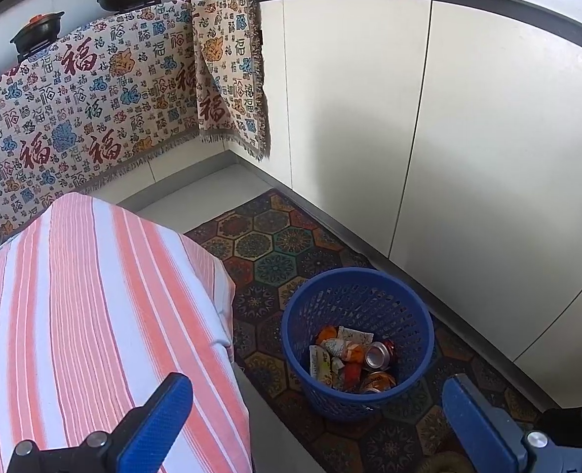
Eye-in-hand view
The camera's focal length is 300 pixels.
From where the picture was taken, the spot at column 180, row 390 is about 9.2 centimeters away.
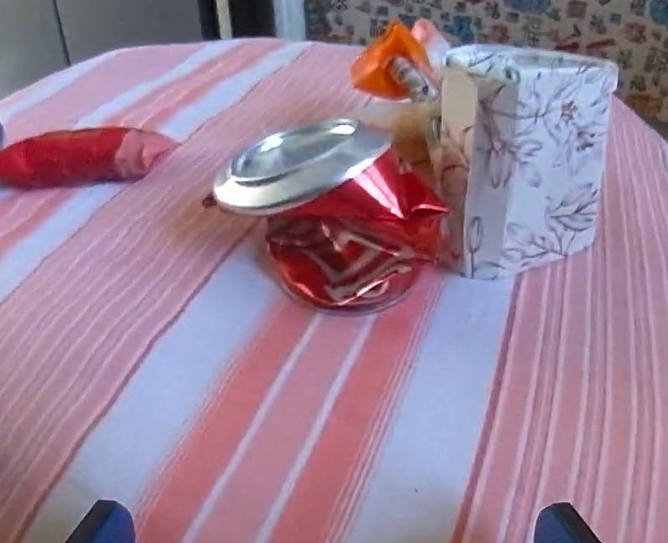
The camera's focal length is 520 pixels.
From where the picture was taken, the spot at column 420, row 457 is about 13.0 centimeters away.
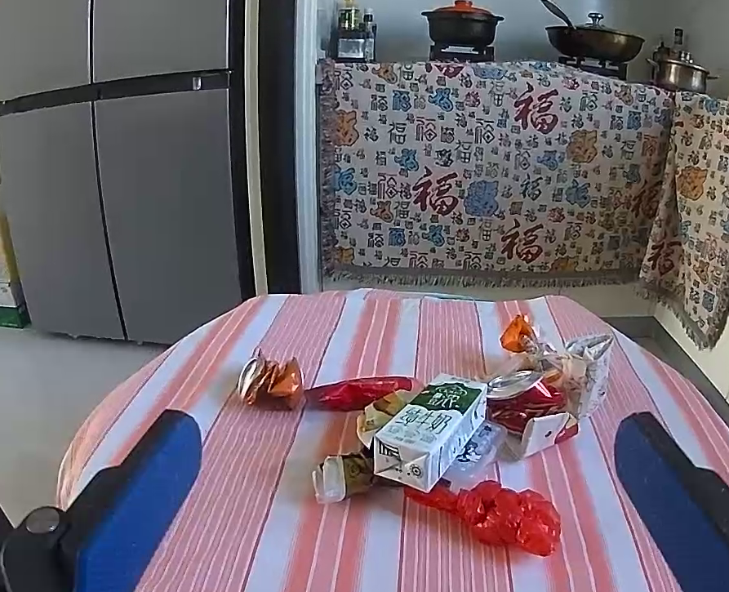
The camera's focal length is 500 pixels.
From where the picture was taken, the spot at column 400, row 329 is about 67.7 centimeters away.
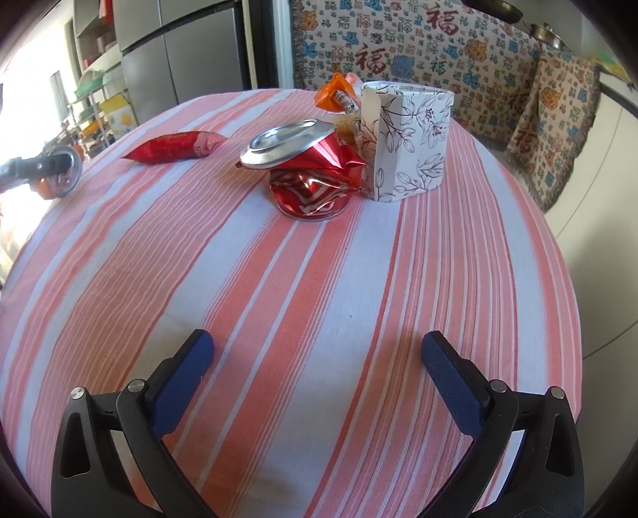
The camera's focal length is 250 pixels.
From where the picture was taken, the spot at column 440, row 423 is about 8.0 centimeters away.
